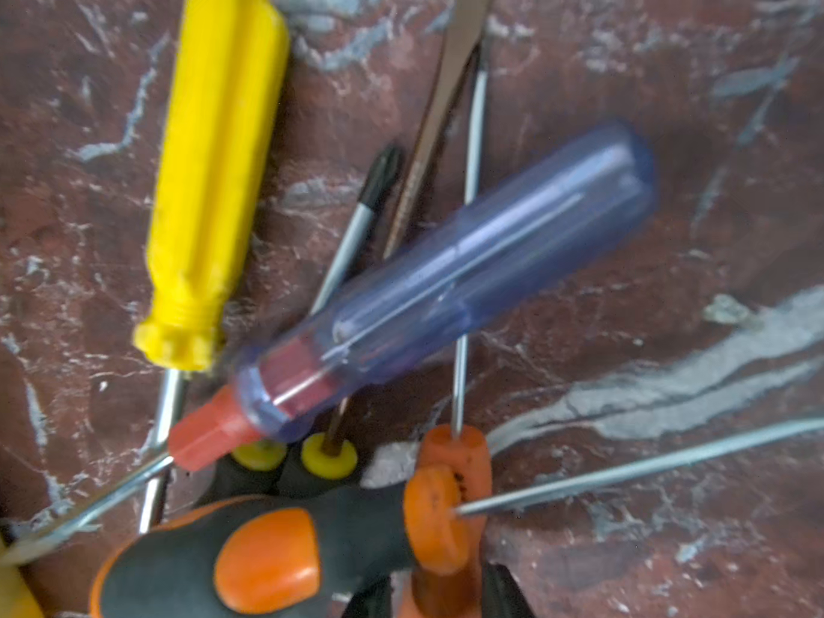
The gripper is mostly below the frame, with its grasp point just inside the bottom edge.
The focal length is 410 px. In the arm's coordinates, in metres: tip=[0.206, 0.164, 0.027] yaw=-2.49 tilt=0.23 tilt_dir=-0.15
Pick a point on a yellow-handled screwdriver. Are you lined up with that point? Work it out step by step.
Yellow-handled screwdriver: pixel (232, 36)
Where the gripper would land: (435, 585)
Offset right in the image ≈ -0.039 m
Offset up in the image ≈ 0.106 m
Image right, in the arm's axes = (cos(yaw), sin(yaw)) = (cos(-2.49), sin(-2.49)) = (-0.795, -0.606)
Image up, in the arm's axes = (-sin(yaw), cos(yaw)) = (0.606, -0.795)
Move = offset right × image right + offset up × image up = -0.039 × (-0.795, -0.606) + 0.106 × (0.606, -0.795) = (0.095, -0.061) m
Goal = tip + move = (0.206, 0.164) + (0.095, -0.061) = (0.301, 0.103) m
Distance to move = √(0.095² + (-0.061)²) = 0.113 m
Lined up (within 0.02 m)? 0.113 ≥ 0.02, so no
